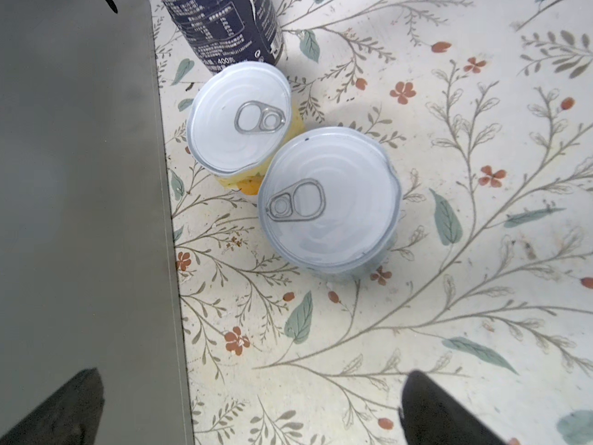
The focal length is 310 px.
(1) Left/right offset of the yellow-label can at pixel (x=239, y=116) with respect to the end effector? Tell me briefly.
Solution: 0.6 centimeters to the left or so.
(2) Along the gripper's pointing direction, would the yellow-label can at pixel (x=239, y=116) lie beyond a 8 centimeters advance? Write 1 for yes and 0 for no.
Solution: 1
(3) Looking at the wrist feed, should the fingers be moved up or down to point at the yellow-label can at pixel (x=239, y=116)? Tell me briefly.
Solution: Up, in its own frame.
